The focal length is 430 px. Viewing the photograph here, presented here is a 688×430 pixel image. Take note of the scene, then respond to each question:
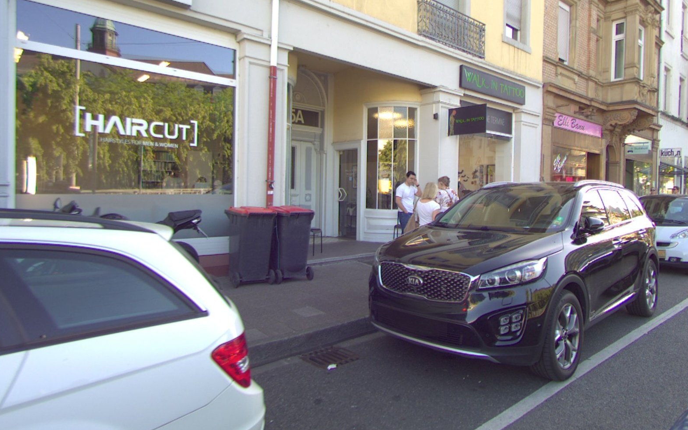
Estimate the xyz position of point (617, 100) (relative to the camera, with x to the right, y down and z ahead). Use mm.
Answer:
(9696, -3913, 14948)

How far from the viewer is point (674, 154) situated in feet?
70.6

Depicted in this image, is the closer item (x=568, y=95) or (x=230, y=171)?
(x=230, y=171)

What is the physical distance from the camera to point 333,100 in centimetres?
1102

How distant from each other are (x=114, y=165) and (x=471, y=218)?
856cm

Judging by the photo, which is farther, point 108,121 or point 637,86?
point 637,86

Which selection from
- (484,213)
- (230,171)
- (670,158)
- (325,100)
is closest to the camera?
(484,213)

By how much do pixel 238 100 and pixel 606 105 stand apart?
13.9m

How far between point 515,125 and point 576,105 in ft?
11.5

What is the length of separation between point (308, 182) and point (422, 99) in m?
3.56

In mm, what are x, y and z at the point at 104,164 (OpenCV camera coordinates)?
(-5523, -1120, 10083)

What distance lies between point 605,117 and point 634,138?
329cm

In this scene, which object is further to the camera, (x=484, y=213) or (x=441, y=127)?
(x=441, y=127)

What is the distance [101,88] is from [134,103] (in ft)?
2.39

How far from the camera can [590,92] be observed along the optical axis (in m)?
14.6

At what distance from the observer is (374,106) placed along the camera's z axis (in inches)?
427

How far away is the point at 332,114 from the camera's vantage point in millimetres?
11062

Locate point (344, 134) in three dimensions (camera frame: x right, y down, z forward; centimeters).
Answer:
(0, -195, 1076)

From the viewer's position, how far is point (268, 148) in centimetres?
691

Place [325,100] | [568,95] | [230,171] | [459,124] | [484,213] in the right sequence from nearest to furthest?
1. [484,213]
2. [230,171]
3. [459,124]
4. [325,100]
5. [568,95]

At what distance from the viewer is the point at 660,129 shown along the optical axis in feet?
64.3

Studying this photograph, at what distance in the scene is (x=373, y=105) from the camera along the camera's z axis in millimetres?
10414

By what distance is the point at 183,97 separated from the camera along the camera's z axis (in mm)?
10710
